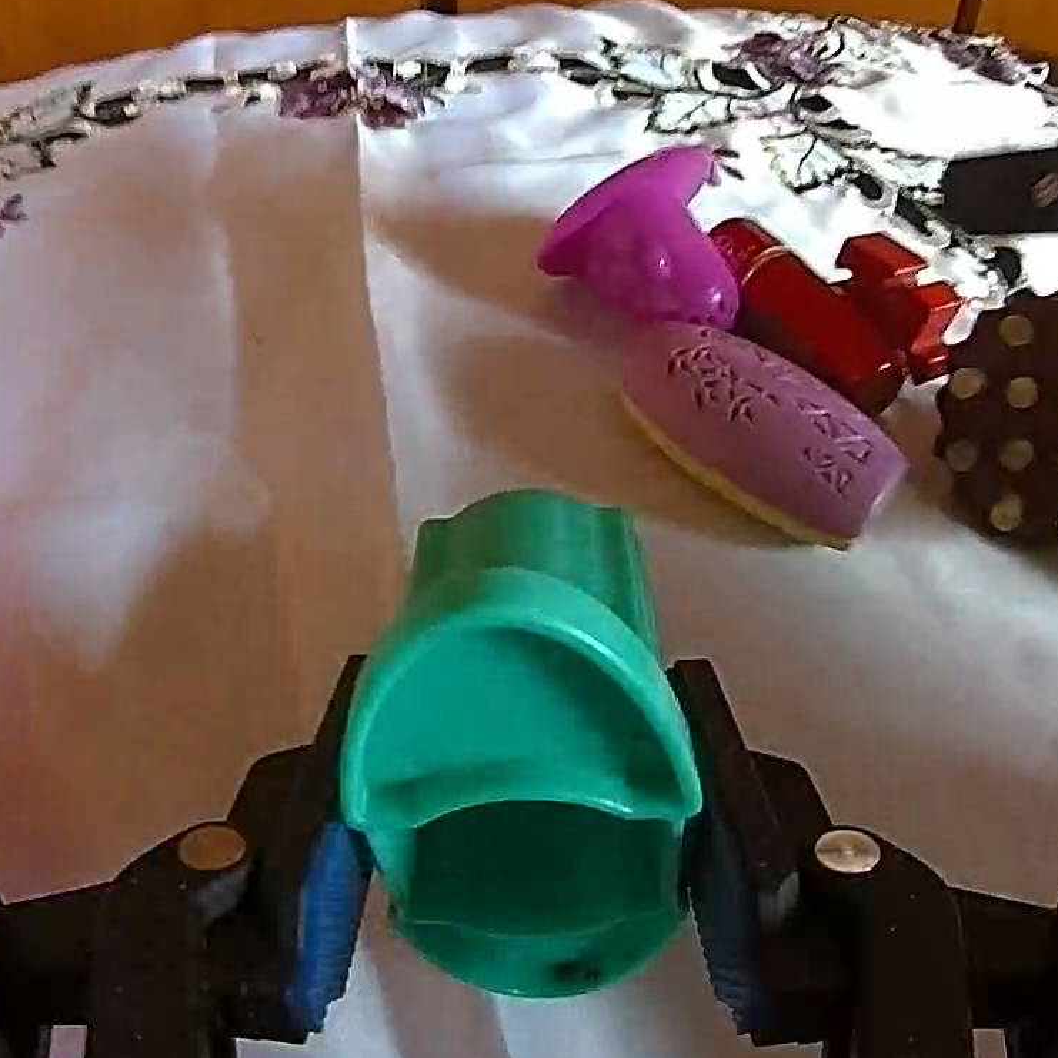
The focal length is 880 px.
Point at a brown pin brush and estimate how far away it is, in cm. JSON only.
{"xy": [1054, 426], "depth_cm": 17.7}
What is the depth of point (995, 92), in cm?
40.4
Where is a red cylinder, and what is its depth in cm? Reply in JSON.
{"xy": [804, 311], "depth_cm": 22.7}
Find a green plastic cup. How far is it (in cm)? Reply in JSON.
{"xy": [526, 740], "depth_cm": 8.5}
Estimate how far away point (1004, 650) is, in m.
0.176
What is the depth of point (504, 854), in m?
0.096
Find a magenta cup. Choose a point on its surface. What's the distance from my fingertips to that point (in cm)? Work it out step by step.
Where the fingertips would meet: at (523, 680), depth ≈ 13.1 cm
Magenta cup: at (647, 254), depth ≈ 22.3 cm
Forward = object depth − fingertip depth = 22.3 − 13.1 = 9.2 cm
Right of the fingertips ≈ 3.2 cm
Down from the fingertips ≈ -8.6 cm
Total distance = √(forward² + right² + down²) = √(9.2² + 3.2² + (-8.6)²) = 13.0 cm
